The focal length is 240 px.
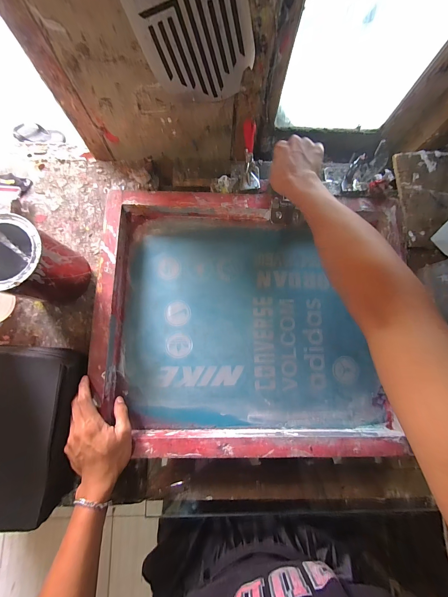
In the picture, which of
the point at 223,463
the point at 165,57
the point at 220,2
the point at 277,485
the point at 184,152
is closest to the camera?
the point at 220,2

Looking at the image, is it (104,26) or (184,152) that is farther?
(184,152)

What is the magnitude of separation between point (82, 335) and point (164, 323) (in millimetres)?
153

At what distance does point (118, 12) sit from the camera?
340 millimetres

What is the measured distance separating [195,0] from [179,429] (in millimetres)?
626

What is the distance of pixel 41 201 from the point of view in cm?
49.8

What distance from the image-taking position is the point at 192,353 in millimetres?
450

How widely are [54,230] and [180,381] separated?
1.267ft

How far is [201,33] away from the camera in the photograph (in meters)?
0.357

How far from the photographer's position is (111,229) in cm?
44.5

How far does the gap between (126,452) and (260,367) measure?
0.253 meters

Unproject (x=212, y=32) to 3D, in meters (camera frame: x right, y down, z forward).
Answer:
(-0.016, -0.380, 0.358)

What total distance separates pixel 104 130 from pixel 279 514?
2.696 ft

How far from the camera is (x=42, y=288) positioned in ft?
1.235

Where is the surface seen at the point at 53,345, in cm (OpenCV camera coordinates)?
(-31.4, 8.7, 45.1)

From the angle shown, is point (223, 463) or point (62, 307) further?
point (223, 463)

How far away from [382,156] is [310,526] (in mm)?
864

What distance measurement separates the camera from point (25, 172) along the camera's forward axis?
0.508 meters

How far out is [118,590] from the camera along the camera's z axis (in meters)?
0.875

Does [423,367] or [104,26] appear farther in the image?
[104,26]

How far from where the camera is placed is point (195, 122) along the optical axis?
0.510 m

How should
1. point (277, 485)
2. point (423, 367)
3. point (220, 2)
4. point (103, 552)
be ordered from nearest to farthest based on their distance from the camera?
point (423, 367), point (220, 2), point (277, 485), point (103, 552)

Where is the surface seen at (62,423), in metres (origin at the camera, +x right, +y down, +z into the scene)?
(-0.246, 0.191, 0.371)
